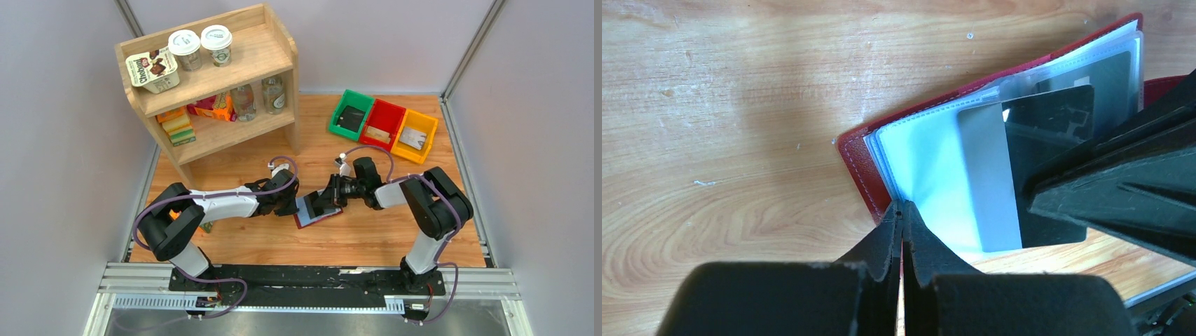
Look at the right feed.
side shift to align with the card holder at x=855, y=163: 2.1 cm to the left
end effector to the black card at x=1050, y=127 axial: 1.8 cm
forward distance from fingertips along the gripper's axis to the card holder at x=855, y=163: 0.7 cm
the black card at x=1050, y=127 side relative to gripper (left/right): right
